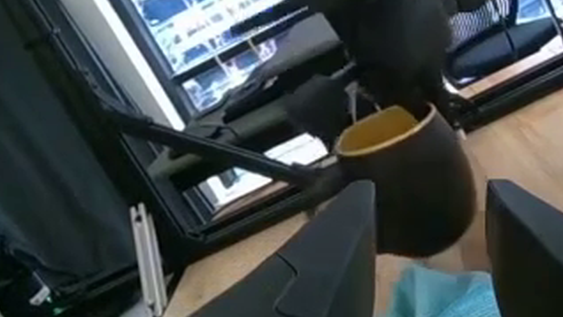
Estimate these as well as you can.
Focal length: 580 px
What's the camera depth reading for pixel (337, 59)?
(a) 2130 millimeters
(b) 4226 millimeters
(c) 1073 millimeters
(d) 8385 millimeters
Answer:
(c)
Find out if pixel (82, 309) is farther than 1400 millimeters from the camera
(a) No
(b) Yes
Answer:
(a)
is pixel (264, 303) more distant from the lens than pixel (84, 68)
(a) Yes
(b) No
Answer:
(b)
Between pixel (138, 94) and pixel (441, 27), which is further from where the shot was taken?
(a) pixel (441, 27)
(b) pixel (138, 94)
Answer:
(b)
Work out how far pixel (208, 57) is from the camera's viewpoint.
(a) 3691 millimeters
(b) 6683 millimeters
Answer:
(a)
